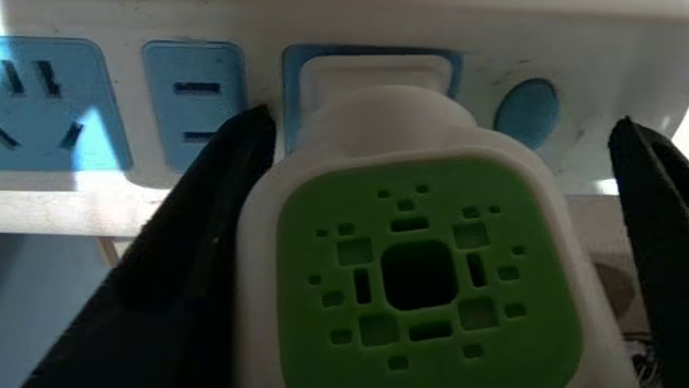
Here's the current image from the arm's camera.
Prompt: i need the depth for the small pale-blue button @ (527, 112)
Response: Approx. 13 centimetres.

Prompt: What's the range from the camera to the spot at pixel (181, 97)?
Response: Approx. 13 centimetres.

Prompt: Checking: how far is the spot at pixel (293, 98) from my camera right now?
Response: Approx. 13 centimetres.

Prompt: Range to the spot at pixel (505, 80)?
Response: Approx. 12 centimetres.

Prompt: In this picture, how far from the camera is the spot at pixel (564, 106)?
Response: Approx. 12 centimetres.

Prompt: please estimate depth for the spot at pixel (72, 94)
Response: Approx. 13 centimetres.

Prompt: Range to the spot at pixel (319, 67)?
Response: Approx. 12 centimetres.

Prompt: What distance separates the spot at pixel (87, 4) from the camera?
Response: Approx. 12 centimetres.

